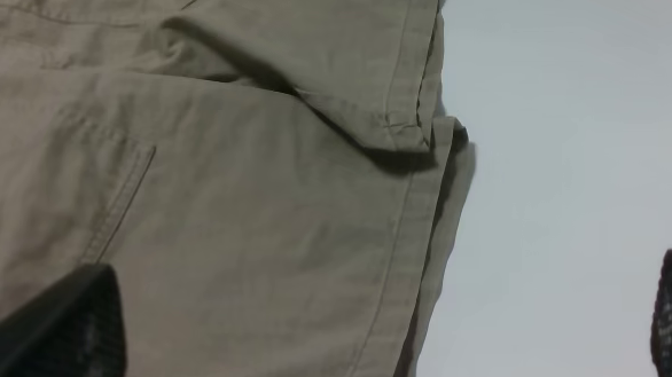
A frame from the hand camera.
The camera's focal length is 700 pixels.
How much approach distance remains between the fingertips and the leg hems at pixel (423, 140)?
~30.2cm.
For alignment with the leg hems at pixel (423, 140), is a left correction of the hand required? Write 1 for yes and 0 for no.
0
